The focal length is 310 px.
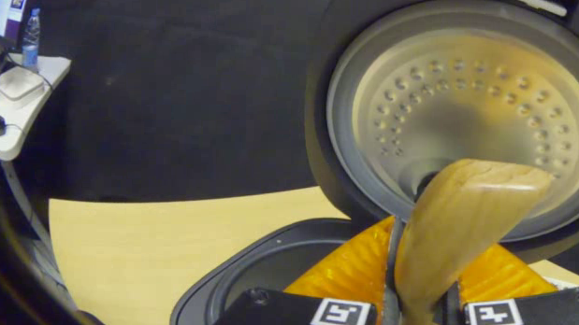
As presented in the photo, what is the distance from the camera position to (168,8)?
0.69 m

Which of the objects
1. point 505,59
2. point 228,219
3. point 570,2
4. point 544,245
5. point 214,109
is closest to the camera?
point 570,2

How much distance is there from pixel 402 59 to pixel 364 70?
0.073 ft

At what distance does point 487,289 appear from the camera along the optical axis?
0.252ft

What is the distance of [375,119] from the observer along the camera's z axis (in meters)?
0.16

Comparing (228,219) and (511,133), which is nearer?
(511,133)

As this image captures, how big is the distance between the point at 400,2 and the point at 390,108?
0.209ft

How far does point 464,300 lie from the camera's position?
0.250 ft

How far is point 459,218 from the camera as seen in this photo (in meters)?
0.07

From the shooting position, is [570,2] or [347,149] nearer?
[570,2]

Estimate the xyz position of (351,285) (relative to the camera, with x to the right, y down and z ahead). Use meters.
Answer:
(0.017, 0.050, 0.098)

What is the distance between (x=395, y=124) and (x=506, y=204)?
0.10 m

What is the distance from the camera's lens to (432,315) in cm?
9.2

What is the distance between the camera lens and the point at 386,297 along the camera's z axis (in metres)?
0.09

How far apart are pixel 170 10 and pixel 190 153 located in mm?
466

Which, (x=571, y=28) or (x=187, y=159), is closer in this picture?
(x=571, y=28)

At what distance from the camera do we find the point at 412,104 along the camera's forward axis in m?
0.14

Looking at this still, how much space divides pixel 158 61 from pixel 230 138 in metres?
0.35

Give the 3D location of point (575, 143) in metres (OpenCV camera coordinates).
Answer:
(0.124, -0.003, 0.089)

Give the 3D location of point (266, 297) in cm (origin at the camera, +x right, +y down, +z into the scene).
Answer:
(-1.2, 4.7, 8.7)

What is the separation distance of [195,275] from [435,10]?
1.134ft

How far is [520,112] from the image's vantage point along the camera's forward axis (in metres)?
0.10

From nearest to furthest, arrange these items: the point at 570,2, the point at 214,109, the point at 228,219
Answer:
the point at 570,2 < the point at 228,219 < the point at 214,109
